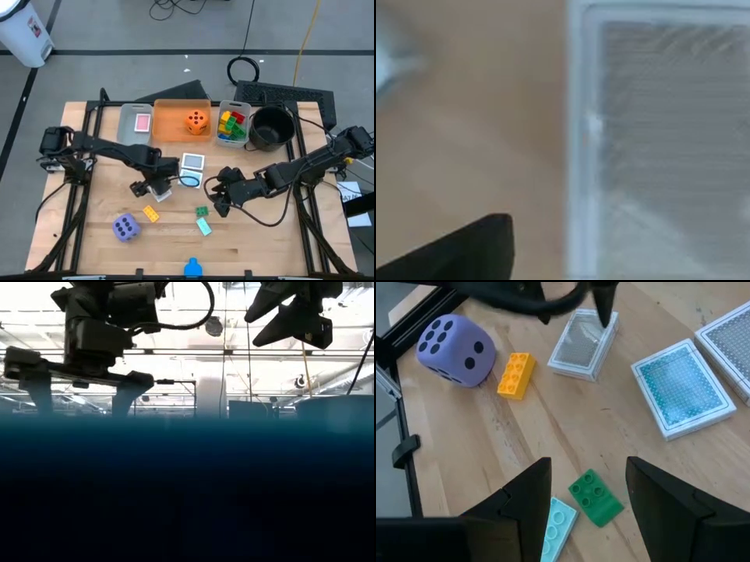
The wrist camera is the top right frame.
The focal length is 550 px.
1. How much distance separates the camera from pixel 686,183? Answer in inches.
5.8 in
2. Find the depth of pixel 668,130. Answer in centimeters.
14.6 cm
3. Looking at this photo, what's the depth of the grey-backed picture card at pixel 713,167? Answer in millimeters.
146 mm
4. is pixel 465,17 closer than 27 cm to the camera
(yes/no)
Yes
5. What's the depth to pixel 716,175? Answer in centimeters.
14.6 cm
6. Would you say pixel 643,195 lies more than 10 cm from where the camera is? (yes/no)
Yes
